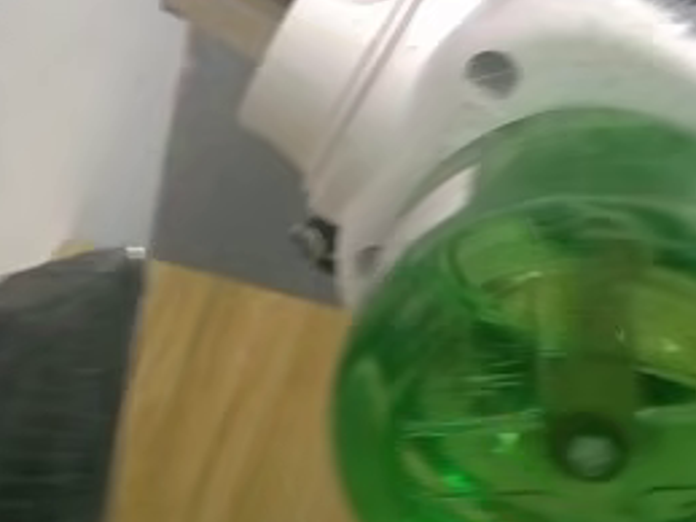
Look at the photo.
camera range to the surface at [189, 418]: 51.8 cm.
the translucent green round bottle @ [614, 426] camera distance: 8.8 cm.
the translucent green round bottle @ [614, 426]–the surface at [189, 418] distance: 44.5 cm.
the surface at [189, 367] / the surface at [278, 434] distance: 6.1 cm.
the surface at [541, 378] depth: 8.9 cm.
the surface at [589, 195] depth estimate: 8.8 cm.
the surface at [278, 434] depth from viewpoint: 52.5 cm.
